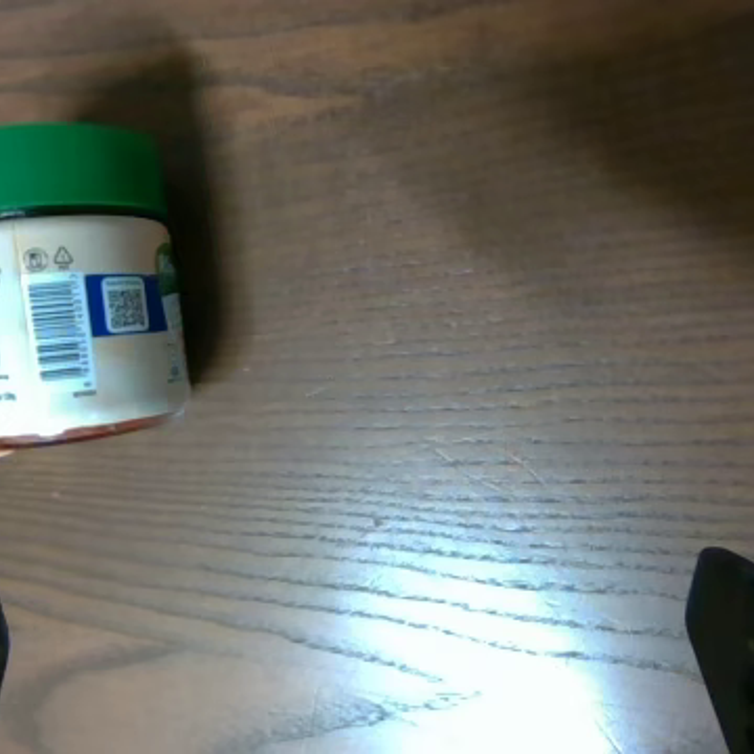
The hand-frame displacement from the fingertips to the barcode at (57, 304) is 7.2 centimetres left, 1.3 centimetres up and 9.8 centimetres forward.
